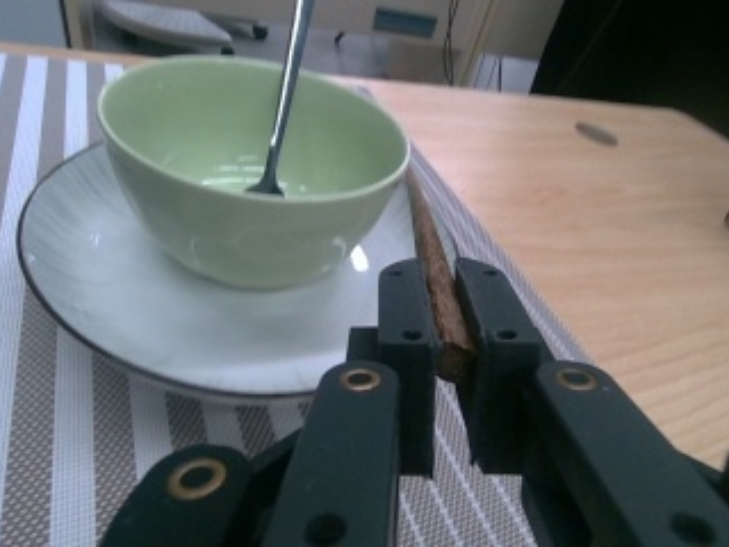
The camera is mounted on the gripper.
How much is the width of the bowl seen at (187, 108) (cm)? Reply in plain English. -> Roughly 9.7 centimeters.
